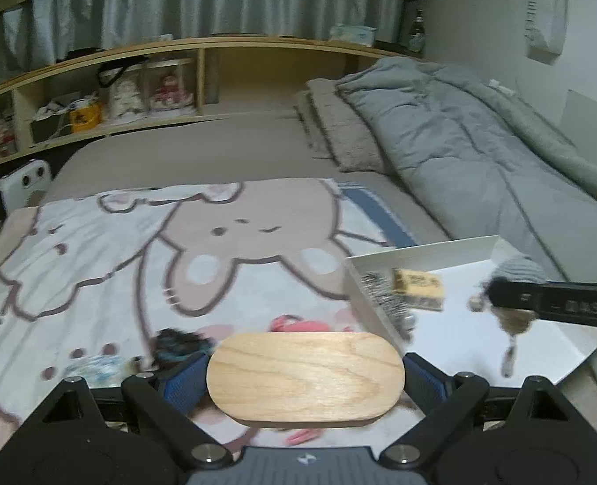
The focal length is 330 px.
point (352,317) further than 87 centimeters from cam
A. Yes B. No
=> B.
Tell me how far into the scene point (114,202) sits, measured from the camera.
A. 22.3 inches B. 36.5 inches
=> A.
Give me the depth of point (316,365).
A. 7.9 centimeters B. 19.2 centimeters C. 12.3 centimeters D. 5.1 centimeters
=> C.
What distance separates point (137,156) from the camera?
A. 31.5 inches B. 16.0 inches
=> A.
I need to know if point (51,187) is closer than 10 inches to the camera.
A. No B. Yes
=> A.
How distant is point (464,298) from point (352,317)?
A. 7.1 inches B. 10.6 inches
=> A.
